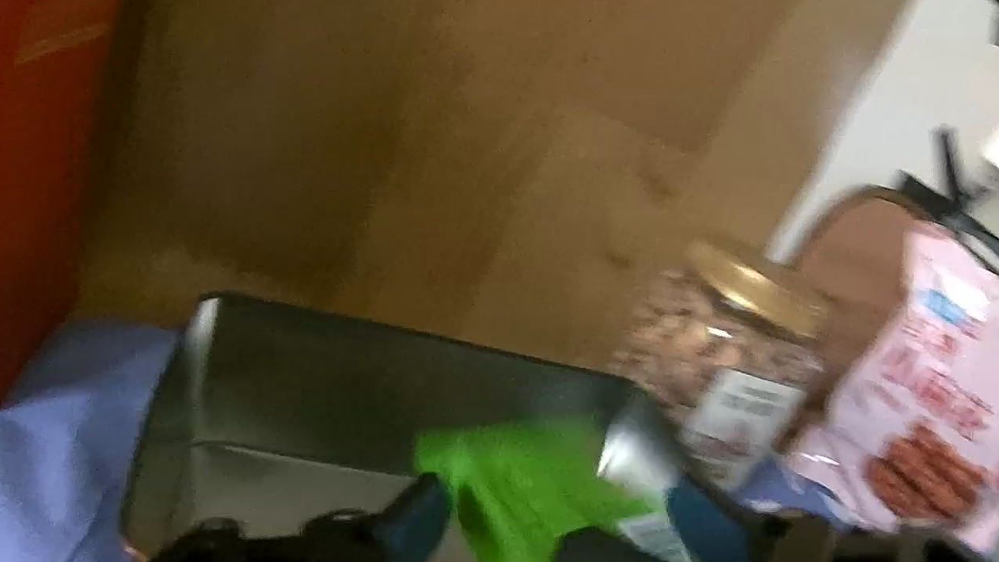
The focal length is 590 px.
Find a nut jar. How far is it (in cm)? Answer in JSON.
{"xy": [723, 334], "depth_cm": 30.2}
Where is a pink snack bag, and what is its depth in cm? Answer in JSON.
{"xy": [943, 419], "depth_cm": 36.9}
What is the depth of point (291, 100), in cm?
25.4
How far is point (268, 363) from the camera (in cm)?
20.5
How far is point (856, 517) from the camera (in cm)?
41.8
